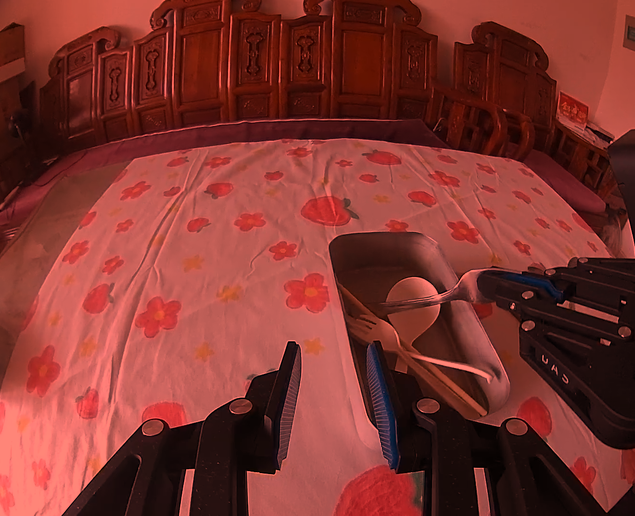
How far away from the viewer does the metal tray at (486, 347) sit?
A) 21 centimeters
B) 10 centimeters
A) 21 centimeters
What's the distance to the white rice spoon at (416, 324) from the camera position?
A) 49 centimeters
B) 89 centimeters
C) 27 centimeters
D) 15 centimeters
C) 27 centimeters
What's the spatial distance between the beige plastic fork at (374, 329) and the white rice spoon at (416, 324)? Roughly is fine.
5 centimeters.
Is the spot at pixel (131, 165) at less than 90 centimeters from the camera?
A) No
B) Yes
B) Yes
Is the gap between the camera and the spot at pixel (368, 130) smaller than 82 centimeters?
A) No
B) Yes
A) No
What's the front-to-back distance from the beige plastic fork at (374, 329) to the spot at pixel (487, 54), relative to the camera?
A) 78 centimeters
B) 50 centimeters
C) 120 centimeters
A) 78 centimeters
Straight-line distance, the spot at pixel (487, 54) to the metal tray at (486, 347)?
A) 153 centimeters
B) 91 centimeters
A) 153 centimeters
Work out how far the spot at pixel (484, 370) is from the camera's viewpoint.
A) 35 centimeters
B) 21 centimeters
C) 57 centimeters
B) 21 centimeters
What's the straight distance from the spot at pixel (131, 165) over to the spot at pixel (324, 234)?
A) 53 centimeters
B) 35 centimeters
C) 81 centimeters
A) 53 centimeters
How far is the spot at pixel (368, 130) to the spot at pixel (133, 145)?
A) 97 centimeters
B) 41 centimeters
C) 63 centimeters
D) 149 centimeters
A) 97 centimeters
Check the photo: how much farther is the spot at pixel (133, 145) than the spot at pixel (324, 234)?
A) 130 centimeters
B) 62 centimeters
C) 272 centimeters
B) 62 centimeters
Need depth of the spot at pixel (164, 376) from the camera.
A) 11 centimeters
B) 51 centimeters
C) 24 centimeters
C) 24 centimeters
